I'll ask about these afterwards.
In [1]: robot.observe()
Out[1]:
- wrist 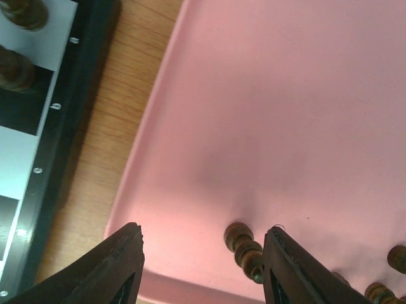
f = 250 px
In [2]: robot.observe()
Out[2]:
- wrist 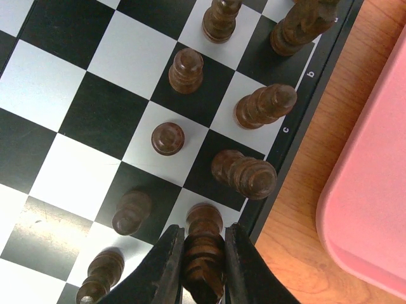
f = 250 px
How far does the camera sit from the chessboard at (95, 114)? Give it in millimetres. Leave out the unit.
115

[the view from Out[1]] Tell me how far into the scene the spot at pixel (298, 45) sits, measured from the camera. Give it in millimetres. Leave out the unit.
142

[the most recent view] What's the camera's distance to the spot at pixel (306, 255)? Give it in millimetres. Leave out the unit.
148

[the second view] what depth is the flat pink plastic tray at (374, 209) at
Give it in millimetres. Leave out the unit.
150

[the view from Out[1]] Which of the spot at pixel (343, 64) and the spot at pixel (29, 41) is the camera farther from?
spot at pixel (343, 64)

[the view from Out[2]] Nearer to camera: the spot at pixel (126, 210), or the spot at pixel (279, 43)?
spot at pixel (126, 210)

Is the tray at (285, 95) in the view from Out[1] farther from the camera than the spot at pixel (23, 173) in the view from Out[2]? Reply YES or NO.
YES

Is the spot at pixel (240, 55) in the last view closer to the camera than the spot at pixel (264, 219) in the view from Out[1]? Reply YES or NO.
YES

